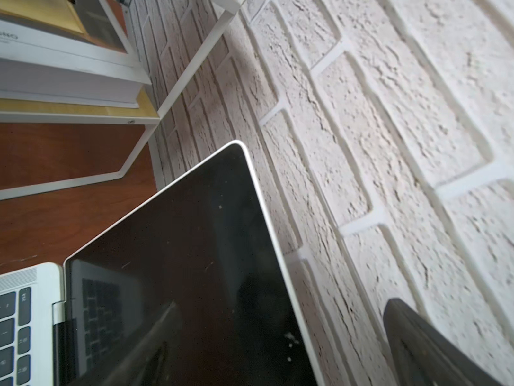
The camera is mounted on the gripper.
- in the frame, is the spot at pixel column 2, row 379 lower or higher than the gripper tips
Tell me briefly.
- The spot at pixel column 2, row 379 is lower in the frame.
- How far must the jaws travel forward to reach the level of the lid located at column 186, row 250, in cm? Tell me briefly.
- 4.2 centimeters forward.
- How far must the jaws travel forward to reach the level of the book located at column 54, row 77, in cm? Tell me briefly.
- 14.6 centimeters forward.
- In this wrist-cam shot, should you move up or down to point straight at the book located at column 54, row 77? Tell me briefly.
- Go up to aim at the book located at column 54, row 77.
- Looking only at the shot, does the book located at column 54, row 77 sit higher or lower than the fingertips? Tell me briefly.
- The book located at column 54, row 77 is higher in the shot.
